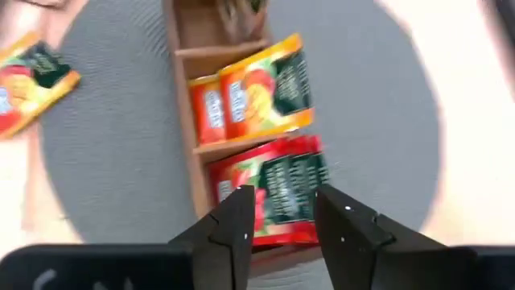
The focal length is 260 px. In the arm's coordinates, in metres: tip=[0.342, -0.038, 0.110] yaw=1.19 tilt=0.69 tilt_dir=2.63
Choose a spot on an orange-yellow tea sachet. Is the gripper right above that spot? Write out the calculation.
Orange-yellow tea sachet: at (265, 91)
Spot straight below the gripper: (265, 205)
Offset right in the image ≈ 0.000 m
Offset up in the image ≈ 0.079 m
Image right, in the arm's axes = (cos(yaw), sin(yaw)) = (cos(1.19), sin(1.19)) = (0.372, 0.928)
Image up, in the arm's axes = (-sin(yaw), cos(yaw)) = (-0.928, 0.372)
Move = offset right · image right + offset up · image up = 0.000 · (0.372, 0.928) + 0.079 · (-0.928, 0.372) = (-0.073, 0.029) m
Target = tip + move = (0.342, -0.038) + (-0.073, 0.029) = (0.269, -0.009) m
Distance to move = √((-0.073)² + 0.029²) = 0.079 m
Lined up (within 0.02 m)? 0.079 ≥ 0.02, so no
